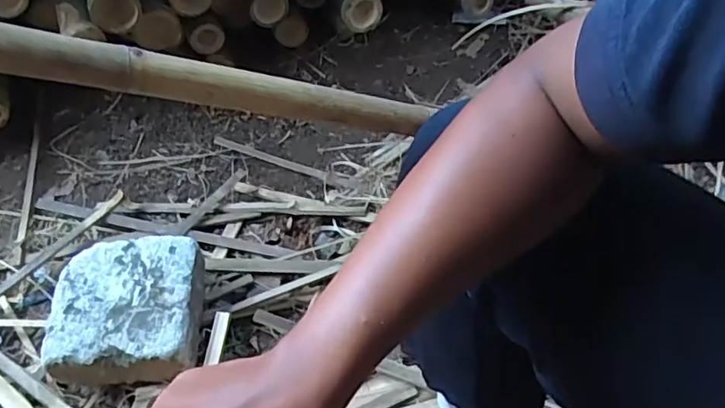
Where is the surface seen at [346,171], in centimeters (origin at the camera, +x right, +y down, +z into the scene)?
(-3.1, -6.0, 105.8)

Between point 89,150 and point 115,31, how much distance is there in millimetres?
266

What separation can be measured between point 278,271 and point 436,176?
62.1cm

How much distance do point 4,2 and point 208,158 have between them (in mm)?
462

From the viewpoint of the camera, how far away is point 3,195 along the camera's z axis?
107.4cm

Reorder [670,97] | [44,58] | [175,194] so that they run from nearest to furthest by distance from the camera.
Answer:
1. [670,97]
2. [44,58]
3. [175,194]

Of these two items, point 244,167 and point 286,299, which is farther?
point 244,167

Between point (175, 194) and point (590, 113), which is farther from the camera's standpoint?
point (175, 194)

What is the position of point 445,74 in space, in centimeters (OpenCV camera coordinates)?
(16.6, -26.3, 118.6)

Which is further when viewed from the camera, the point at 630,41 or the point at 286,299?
the point at 286,299

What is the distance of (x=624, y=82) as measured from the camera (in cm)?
29.4

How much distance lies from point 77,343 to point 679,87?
744 mm

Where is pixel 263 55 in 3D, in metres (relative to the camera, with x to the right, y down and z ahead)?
(-0.259, -0.387, 1.483)

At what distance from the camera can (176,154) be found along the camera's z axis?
1126mm

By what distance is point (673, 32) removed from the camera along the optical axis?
263mm

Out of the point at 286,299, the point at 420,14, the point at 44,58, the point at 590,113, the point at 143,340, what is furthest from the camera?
the point at 420,14

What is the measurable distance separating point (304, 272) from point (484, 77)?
1.793ft

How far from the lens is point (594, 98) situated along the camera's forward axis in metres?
0.310

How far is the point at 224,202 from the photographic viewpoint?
3.318 feet

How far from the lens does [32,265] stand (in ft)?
3.090

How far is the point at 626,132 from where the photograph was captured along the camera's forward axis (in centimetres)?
30.2

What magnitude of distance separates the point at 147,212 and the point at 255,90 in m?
0.474

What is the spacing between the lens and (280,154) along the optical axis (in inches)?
43.74
